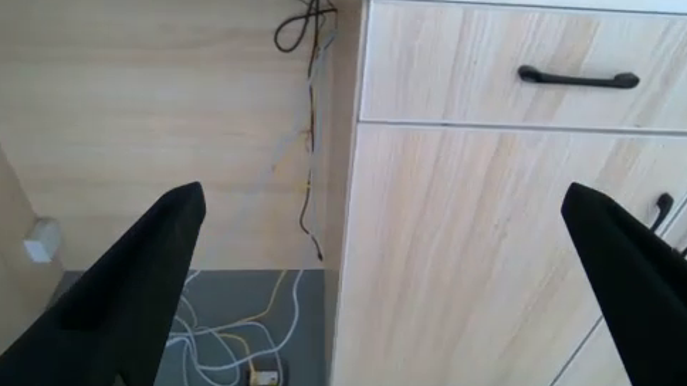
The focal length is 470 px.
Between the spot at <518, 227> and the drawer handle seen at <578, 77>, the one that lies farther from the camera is the spot at <518, 227>.
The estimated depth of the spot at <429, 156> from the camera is 0.537 m.
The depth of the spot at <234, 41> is 0.938 m.
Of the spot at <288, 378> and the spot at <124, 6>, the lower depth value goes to the spot at <124, 6>.
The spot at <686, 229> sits 0.644 m from the camera.
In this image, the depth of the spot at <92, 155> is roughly 1.077 m.
